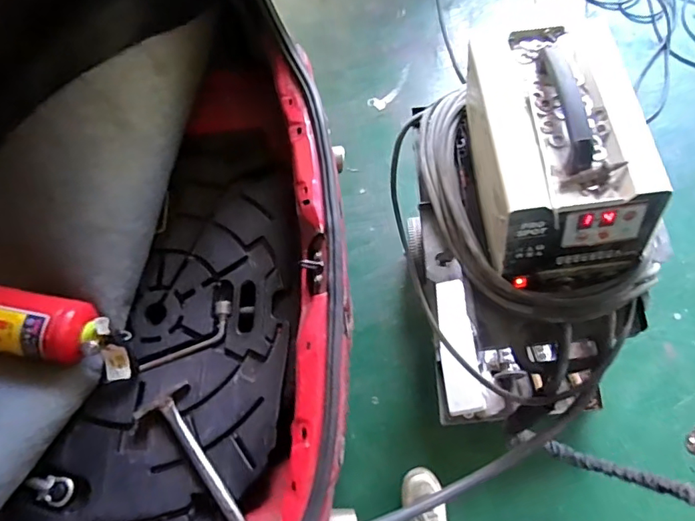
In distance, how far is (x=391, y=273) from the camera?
1532 millimetres

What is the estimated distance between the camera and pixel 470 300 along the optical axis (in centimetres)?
75.9

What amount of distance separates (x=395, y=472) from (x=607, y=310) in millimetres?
818

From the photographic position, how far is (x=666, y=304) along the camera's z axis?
128.8cm

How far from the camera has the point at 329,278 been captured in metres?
0.839

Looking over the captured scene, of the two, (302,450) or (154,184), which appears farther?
(154,184)

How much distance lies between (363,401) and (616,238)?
2.920ft

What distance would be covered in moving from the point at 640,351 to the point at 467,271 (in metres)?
0.810

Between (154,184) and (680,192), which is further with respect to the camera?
(680,192)

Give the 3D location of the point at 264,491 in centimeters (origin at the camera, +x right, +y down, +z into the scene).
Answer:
(-13.4, 40.5, 89.5)

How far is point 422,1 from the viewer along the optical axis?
2041 millimetres

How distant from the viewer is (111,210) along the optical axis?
1.007 m

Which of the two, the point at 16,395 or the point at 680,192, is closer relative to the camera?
the point at 16,395

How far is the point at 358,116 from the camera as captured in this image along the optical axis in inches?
70.17

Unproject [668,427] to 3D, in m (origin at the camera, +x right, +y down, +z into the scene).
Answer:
(0.860, 0.448, 1.189)

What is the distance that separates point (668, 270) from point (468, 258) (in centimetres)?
95.3

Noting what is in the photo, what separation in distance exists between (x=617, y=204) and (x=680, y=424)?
947 mm

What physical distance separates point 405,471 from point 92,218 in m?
0.920

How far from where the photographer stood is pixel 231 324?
1.027 meters

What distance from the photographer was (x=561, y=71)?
61.9 centimetres

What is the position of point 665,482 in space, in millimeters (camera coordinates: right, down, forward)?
(615, 431, 859)

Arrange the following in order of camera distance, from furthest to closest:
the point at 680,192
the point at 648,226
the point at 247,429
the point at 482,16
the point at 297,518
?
the point at 482,16, the point at 680,192, the point at 247,429, the point at 297,518, the point at 648,226

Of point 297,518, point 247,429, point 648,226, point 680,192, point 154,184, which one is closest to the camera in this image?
point 648,226
